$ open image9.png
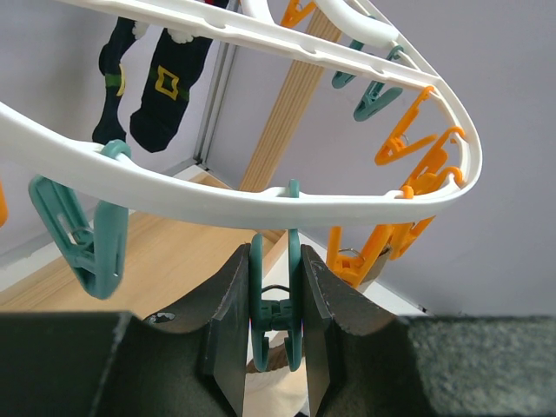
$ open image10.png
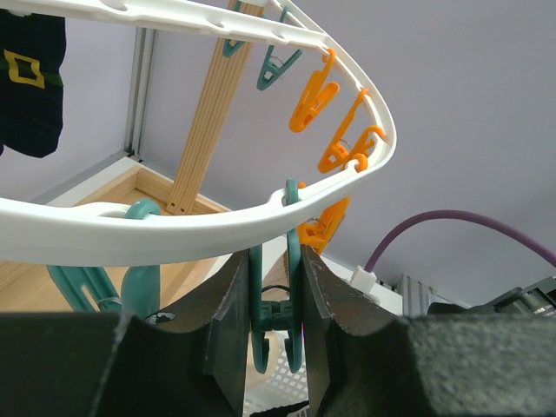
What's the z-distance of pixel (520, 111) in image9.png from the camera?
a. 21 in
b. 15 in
a.
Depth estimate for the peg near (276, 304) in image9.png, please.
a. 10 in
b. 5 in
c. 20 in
b.
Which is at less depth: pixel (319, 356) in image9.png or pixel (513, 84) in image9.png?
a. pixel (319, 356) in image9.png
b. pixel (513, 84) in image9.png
a.
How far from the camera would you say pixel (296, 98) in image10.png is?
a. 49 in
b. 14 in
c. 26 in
c.
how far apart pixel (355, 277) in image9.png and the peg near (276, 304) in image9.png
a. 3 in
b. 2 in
a.
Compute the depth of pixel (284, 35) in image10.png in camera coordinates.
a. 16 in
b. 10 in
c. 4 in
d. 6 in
b.
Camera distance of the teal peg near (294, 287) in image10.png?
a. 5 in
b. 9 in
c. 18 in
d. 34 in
a.
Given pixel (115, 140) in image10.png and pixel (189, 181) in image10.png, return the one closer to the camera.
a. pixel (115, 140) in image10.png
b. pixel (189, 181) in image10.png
b.
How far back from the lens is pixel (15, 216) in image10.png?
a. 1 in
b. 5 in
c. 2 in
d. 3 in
d.
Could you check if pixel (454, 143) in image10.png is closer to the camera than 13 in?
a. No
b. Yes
a.
